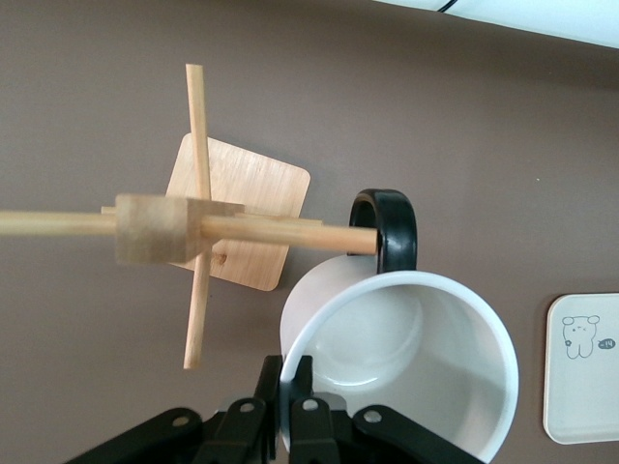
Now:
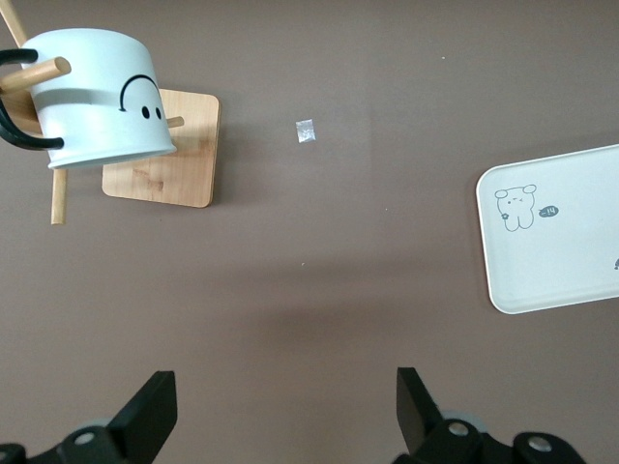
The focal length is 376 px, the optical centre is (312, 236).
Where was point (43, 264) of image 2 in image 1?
[45, 329]
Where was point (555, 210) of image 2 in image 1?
[612, 343]
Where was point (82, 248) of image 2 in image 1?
[104, 317]
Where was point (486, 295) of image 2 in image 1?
[541, 420]
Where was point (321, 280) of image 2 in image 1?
hidden
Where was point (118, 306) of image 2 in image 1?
[136, 393]
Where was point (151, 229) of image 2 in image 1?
hidden
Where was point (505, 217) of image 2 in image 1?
[568, 343]
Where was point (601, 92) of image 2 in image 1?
out of view
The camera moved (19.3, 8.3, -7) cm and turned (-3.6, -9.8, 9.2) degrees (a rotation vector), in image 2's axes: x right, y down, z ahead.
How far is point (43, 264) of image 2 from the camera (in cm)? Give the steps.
Same point in image 1: (45, 329)
Lens distortion: small
With the camera's turn undone = (45, 329) rotated by (3.6, 9.8, -9.2) degrees = (149, 329)
Shift in x = 149 - 43 = 106 px
Pixels from centre = 149 - 312 = -163 px
Depth = (focal length × move right - pixels from centre × move ahead) / shift = (376 × 19.3 - (-163) × (-7)) / 106 = (7256.8 - 1141) / 106 = 6115.8 / 106 = 57.7 cm
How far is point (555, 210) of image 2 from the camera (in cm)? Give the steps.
Same point in image 1: (612, 343)
Lens distortion: small
With the camera's turn undone = (612, 343) rotated by (3.6, 9.8, -9.2) degrees = (745, 272)
Shift in x = 745 - 555 = 190 px
Pixels from centre = 745 - 312 = 433 px
Depth = (focal length × move right - pixels from centre × move ahead) / shift = (376 × 19.3 - 433 × (-7)) / 190 = (7256.8 - (-3031)) / 190 = 10287.8 / 190 = 54.1 cm
